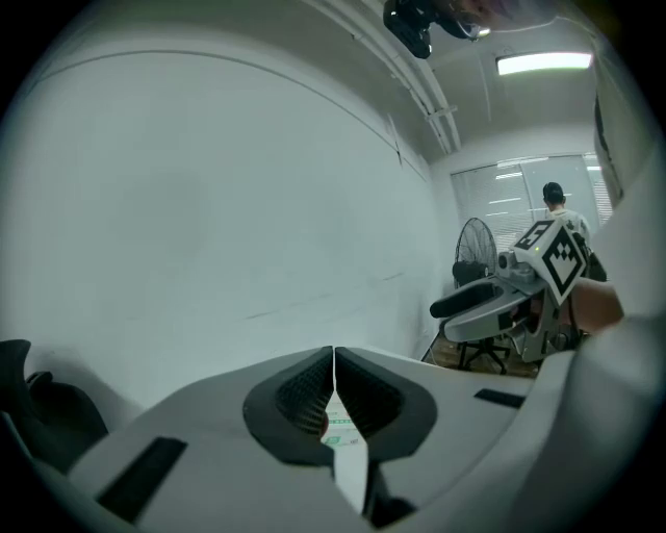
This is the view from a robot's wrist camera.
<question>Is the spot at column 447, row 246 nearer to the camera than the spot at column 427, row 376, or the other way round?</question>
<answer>the spot at column 427, row 376</answer>
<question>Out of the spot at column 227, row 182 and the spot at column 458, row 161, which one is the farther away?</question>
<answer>the spot at column 458, row 161</answer>
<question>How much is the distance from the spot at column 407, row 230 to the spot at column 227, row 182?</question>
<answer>around 118.7cm</answer>
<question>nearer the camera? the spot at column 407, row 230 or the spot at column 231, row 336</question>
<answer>the spot at column 231, row 336</answer>
